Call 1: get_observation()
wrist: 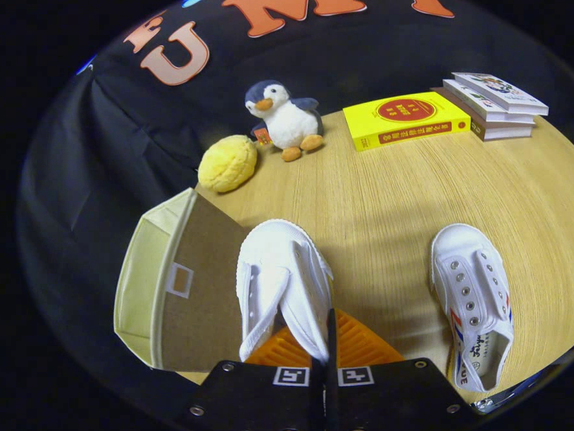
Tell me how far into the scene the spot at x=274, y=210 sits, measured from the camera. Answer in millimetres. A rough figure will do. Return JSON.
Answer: {"value_mm": 420}
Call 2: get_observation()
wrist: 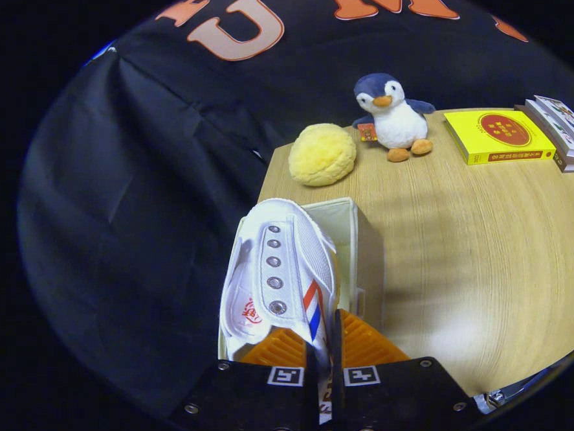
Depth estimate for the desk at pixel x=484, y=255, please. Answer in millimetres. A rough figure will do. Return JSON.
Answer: {"value_mm": 227}
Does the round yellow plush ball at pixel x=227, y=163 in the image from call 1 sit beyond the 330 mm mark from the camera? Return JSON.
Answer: {"value": true}
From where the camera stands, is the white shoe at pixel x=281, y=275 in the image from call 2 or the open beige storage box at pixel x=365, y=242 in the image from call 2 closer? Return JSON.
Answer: {"value": "white shoe"}
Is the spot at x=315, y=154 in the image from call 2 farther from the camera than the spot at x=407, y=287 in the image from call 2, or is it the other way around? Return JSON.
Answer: {"value": "spot at x=315, y=154 in the image from call 2"}
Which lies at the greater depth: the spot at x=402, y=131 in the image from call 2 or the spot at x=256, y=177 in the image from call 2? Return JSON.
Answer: {"value": "spot at x=256, y=177 in the image from call 2"}
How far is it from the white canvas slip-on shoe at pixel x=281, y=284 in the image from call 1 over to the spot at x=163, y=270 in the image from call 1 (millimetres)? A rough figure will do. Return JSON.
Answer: {"value_mm": 152}
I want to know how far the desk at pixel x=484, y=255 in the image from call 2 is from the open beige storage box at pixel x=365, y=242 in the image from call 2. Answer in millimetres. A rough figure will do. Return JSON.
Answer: {"value_mm": 222}
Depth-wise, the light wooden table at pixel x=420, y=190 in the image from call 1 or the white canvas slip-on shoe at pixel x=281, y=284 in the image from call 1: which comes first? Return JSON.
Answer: {"value": "white canvas slip-on shoe"}
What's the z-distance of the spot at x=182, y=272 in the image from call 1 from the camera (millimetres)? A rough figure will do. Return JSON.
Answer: {"value_mm": 216}
